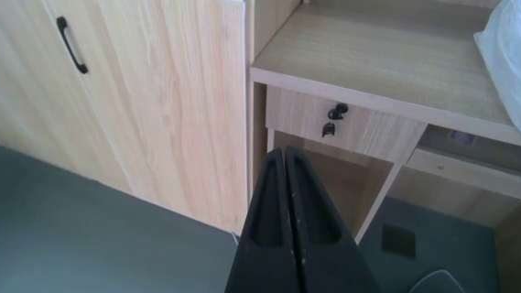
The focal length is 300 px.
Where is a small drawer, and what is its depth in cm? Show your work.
Position in the image: (374, 133)
Endpoints: (267, 107), (410, 142)
Apparent span = √((410 − 267)² + (142 − 107)²) = 147 px
Physical span ≈ 26.8 cm
Depth = focal length × physical span ÷ apparent span = 300 × 26.8 ÷ 147 = 54.7 cm
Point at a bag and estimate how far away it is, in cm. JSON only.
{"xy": [511, 41], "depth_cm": 42.2}
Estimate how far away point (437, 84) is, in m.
0.505
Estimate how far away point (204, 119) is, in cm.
66.0
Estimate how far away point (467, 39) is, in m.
0.608
